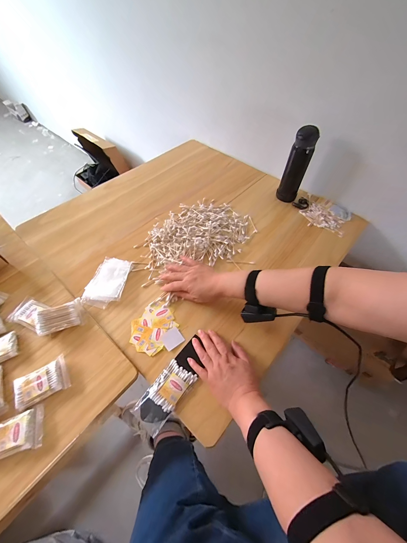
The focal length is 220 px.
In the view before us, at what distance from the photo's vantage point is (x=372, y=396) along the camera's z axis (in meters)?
0.888

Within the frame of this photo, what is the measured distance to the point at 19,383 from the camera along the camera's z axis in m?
0.416

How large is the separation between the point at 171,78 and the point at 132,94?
36.7 centimetres

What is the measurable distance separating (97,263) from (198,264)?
29.5 centimetres

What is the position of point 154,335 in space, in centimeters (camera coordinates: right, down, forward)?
(-10.7, 14.1, 49.3)

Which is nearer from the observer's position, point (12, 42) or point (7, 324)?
point (7, 324)

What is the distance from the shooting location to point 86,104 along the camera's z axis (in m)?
1.607

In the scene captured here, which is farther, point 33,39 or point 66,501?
point 33,39

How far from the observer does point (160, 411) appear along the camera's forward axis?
41.2cm

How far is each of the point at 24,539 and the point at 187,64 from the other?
166.6 cm

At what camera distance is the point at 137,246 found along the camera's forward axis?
2.143 ft

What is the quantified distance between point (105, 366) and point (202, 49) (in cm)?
101.7

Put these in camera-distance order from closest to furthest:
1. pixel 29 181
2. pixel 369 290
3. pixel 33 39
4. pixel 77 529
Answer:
1. pixel 369 290
2. pixel 77 529
3. pixel 33 39
4. pixel 29 181

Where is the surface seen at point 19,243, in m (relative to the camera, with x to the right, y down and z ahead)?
(-0.526, -0.080, 0.641)

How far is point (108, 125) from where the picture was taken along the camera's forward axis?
1603mm

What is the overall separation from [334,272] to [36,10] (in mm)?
1867

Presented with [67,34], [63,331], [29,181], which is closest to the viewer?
[63,331]

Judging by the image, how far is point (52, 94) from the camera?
164.7 centimetres

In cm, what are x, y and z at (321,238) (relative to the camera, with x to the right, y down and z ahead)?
(36.3, -10.1, 68.8)

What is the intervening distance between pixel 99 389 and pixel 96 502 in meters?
0.600

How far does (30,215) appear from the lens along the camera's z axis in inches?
60.76

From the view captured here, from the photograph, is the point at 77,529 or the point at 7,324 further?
the point at 77,529

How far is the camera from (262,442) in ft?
0.999
